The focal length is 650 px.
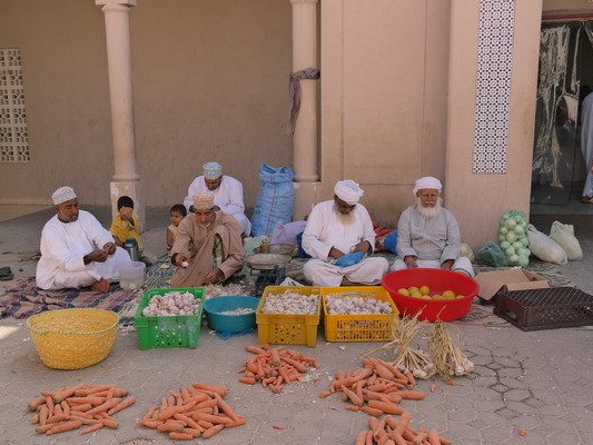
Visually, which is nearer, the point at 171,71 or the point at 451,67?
the point at 451,67

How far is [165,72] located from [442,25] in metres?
4.80

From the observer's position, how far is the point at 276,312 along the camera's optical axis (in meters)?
4.89

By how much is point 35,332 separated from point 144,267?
2099mm

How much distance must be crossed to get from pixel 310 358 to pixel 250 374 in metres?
0.46

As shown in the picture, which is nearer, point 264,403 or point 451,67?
point 264,403

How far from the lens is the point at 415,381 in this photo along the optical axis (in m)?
4.23

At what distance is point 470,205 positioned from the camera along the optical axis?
7.39 metres

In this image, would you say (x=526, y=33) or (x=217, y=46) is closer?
(x=526, y=33)

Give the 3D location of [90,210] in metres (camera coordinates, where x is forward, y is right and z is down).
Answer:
(10.48, -3.34, -0.19)

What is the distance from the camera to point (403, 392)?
4.02 metres

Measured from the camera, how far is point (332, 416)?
151 inches

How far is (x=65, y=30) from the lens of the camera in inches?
415

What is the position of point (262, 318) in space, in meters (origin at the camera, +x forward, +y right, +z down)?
(4.78, -0.25, 0.71)

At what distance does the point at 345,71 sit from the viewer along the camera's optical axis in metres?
7.73

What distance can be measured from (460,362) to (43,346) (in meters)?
2.80

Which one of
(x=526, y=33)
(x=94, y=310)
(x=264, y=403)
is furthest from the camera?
(x=526, y=33)

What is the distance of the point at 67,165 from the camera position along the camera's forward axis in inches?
434

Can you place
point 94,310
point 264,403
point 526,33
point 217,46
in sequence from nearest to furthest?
point 264,403 < point 94,310 < point 526,33 < point 217,46

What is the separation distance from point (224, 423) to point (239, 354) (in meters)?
1.05

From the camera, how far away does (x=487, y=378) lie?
4.31 meters

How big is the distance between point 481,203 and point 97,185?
6.54m

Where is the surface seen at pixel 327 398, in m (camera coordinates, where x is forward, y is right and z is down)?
(4.05, 0.19, 1.10)
